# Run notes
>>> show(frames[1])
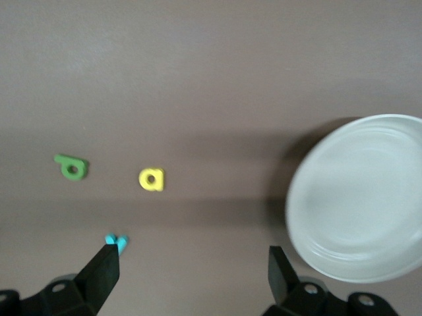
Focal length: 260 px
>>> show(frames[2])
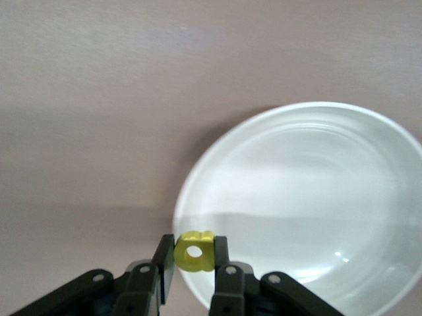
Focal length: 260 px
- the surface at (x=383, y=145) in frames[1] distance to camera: 28.0 centimetres
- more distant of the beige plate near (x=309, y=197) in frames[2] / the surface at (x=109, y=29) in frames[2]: The beige plate near (x=309, y=197) in frames[2]
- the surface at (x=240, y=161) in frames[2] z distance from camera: 19.4 centimetres
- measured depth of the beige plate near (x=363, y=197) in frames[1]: 29.6 centimetres
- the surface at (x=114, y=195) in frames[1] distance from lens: 29.1 centimetres
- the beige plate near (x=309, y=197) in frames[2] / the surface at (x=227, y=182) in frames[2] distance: 6.8 centimetres
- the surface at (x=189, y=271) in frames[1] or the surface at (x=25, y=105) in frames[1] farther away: The surface at (x=189, y=271) in frames[1]
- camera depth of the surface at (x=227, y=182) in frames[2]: 19.9 centimetres
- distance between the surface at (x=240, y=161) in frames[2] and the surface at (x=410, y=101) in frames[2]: 13.5 centimetres
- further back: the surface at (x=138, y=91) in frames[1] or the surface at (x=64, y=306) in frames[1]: The surface at (x=138, y=91) in frames[1]
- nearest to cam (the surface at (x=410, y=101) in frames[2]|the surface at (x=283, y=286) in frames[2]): The surface at (x=283, y=286) in frames[2]
